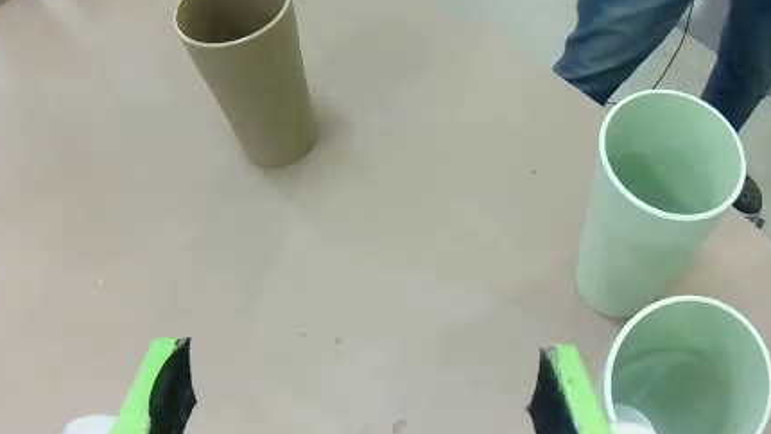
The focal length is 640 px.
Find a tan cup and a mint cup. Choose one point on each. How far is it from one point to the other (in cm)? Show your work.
Tan cup: pixel (235, 11), depth ≈ 49.6 cm
Mint cup: pixel (689, 361), depth ≈ 29.3 cm
Gap in the image plane ≈ 34.6 cm
Depth gap = 49.6 − 29.3 = 20.3 cm
Total distance = √(gap in the image plane² + depth gap²) = √(34.6² + 20.3²) = 40.1 cm
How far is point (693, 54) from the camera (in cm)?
164.2
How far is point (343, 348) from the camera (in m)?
0.449
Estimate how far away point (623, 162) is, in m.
0.370
